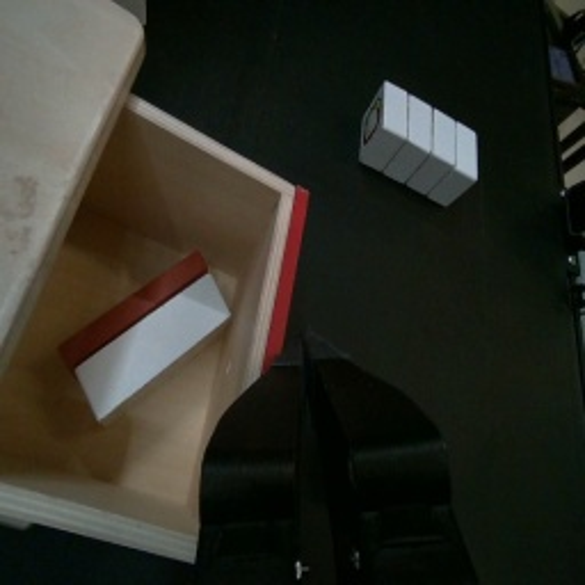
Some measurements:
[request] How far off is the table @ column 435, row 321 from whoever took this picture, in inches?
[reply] 11.7 in.
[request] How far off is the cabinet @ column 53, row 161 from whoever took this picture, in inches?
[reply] 4.6 in.
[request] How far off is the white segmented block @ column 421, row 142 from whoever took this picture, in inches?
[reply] 11.2 in.
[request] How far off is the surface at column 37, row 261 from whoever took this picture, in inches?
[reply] 4.3 in.
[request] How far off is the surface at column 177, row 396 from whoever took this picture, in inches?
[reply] 8.2 in.
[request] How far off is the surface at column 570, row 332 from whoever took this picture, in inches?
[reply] 13.6 in.
